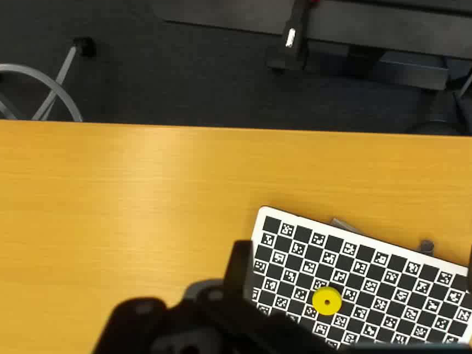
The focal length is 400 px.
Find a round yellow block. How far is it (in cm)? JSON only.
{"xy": [326, 300], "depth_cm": 51.1}
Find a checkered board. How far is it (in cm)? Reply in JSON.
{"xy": [399, 297], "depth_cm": 50.4}
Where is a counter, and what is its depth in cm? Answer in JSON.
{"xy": [70, 230], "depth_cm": 55.3}
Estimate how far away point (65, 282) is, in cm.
57.1
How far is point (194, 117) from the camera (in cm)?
153.7
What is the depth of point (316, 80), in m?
1.456
